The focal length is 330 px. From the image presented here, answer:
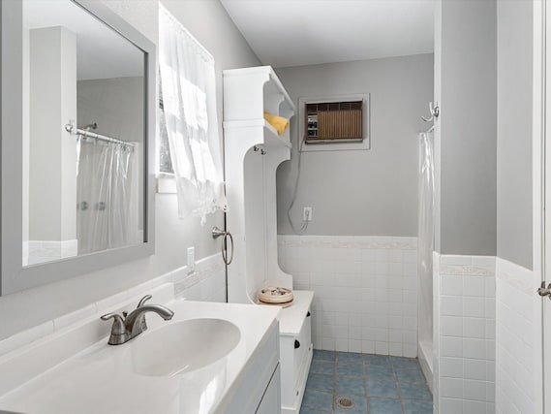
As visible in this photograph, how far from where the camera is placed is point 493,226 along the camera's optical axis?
1.73 meters

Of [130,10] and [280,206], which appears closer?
[130,10]

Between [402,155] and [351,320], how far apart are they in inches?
59.8

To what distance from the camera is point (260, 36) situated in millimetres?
2487

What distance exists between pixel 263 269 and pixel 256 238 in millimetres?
370

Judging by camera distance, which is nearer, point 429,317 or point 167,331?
point 167,331

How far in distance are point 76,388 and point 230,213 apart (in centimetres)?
137

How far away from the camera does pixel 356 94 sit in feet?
9.56

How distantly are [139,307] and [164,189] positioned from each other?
56 centimetres

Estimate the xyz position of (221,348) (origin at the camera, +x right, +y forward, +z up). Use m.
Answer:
(-0.18, 1.11, -0.48)

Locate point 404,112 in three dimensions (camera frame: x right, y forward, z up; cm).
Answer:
(111, 281, 81)

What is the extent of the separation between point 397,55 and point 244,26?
136cm

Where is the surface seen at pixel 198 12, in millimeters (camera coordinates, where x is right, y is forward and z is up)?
(-412, 1765, 1049)

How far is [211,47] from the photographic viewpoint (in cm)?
192

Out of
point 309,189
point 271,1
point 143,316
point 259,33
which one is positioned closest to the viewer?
point 143,316

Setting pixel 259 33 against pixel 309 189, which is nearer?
pixel 259 33

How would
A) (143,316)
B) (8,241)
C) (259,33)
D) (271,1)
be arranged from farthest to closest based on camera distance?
1. (259,33)
2. (271,1)
3. (143,316)
4. (8,241)

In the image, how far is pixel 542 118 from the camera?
4.03 feet

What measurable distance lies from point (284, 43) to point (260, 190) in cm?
118

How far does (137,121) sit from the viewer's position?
1243mm

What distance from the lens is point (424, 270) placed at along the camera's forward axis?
264 cm

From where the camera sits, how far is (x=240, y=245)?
6.73 feet

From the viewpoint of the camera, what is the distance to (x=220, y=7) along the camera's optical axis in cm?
206
